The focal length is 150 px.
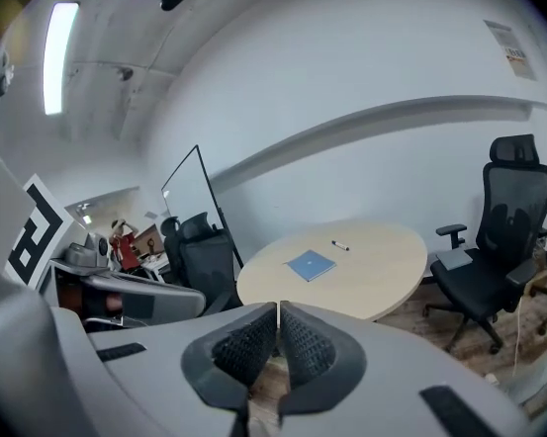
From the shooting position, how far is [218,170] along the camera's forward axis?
1.545 m

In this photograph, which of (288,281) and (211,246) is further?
(211,246)

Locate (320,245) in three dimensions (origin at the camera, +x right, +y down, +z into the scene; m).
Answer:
(0.284, 0.162, 0.859)

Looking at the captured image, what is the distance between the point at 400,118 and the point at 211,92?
1.822m

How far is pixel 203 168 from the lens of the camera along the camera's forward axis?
3.936 feet

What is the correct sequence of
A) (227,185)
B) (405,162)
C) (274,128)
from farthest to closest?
(227,185), (274,128), (405,162)

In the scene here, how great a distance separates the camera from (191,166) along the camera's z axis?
1286mm

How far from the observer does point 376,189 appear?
1.000 meters

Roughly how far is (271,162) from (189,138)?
3.951ft

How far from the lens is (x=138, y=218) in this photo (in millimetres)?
2709

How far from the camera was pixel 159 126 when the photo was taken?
77.27 inches

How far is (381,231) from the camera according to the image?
2.418ft

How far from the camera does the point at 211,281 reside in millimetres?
960

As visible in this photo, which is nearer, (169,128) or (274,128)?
(274,128)

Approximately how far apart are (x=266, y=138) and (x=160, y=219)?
2552mm

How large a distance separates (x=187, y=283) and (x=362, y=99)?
1902mm

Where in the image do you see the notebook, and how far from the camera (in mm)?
(311,264), 679 mm

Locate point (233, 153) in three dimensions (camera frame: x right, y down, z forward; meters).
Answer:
(-0.387, -0.636, 1.386)
